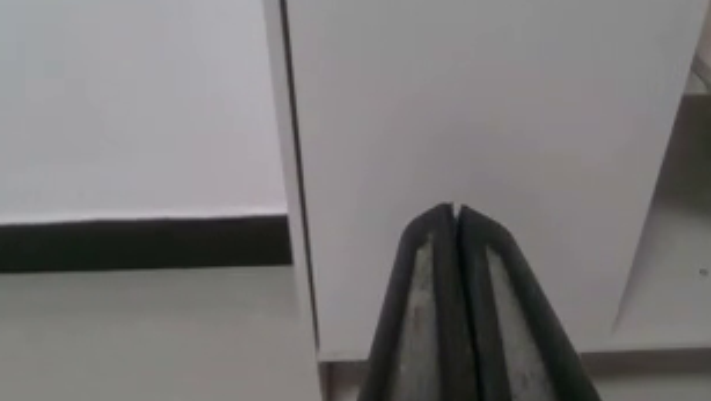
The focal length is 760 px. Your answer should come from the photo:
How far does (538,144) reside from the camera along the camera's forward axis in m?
0.490

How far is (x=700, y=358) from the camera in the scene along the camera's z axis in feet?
2.476

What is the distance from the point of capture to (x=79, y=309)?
0.857 metres

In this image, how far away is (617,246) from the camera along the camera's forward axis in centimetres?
54.9

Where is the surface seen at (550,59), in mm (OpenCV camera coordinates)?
(115, -82, 452)

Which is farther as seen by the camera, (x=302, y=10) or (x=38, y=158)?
(x=38, y=158)

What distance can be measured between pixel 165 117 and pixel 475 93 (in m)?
0.417

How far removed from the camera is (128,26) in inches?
28.74

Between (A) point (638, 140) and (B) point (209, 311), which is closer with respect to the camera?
(A) point (638, 140)

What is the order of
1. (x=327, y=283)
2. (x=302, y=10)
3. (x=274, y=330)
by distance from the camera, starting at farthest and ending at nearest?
(x=274, y=330) > (x=327, y=283) > (x=302, y=10)

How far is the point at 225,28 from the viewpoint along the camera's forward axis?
0.733m

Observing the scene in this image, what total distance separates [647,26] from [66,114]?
57.0cm

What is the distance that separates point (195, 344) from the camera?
816 millimetres

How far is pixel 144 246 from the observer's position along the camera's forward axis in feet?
2.872

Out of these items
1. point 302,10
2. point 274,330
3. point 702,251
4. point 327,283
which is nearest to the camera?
point 302,10

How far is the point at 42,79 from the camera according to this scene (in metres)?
0.760

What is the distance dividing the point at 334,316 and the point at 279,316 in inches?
10.88

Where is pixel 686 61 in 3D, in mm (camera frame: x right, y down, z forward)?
(198, -83, 455)

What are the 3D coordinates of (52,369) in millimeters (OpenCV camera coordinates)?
(-314, 177, 796)

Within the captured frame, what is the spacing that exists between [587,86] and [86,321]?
60.9 cm

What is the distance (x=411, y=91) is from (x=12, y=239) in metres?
0.590

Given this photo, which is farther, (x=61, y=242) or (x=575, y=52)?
(x=61, y=242)

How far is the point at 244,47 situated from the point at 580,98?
375mm
